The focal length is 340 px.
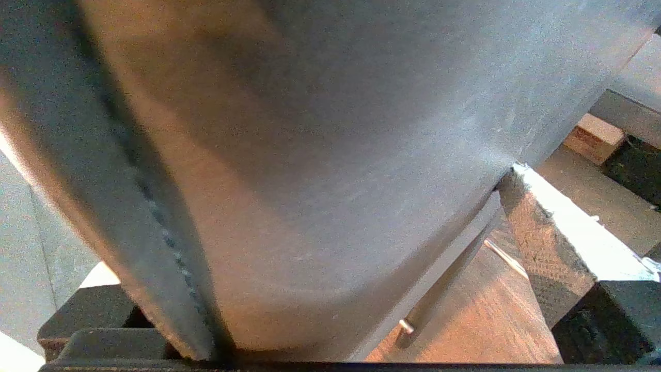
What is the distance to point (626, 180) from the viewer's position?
1.212 metres

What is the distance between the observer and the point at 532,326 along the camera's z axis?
86.4 cm

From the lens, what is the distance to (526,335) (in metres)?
0.844

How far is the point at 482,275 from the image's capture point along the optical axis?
95.1cm

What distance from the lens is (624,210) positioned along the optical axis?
120.1 cm

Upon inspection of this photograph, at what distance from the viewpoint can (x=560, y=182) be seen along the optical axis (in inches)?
49.44

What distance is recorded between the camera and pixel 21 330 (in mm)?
558

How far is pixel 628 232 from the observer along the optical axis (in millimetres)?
1086

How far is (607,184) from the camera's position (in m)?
1.290

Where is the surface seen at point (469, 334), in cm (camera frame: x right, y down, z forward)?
(33.8, 35.8, 83.0)
